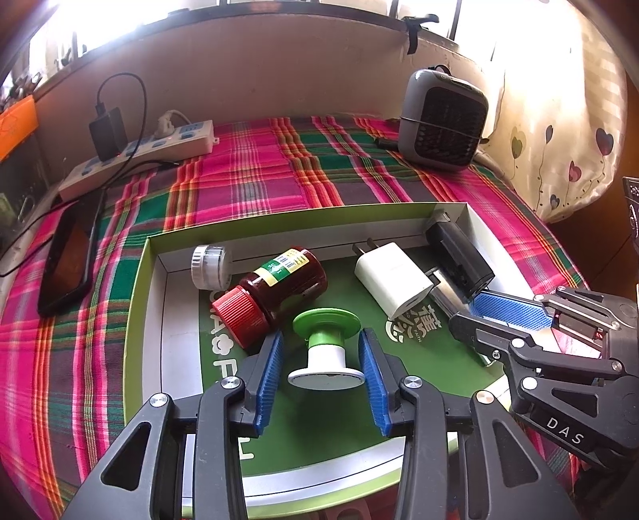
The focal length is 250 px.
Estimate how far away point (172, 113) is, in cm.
26.2
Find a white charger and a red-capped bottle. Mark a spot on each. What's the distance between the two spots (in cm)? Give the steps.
White charger: pixel (389, 275), depth ≈ 13.9 cm
Red-capped bottle: pixel (289, 280), depth ≈ 11.8 cm
Difference across the image ≈ 5.5 cm
Depth difference = 13.9 − 11.8 = 2.1 cm
Distance = √(difference across the image² + depth difference²) = √(5.5² + 2.1²) = 5.9 cm
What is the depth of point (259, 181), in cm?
22.4
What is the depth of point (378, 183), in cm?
24.1
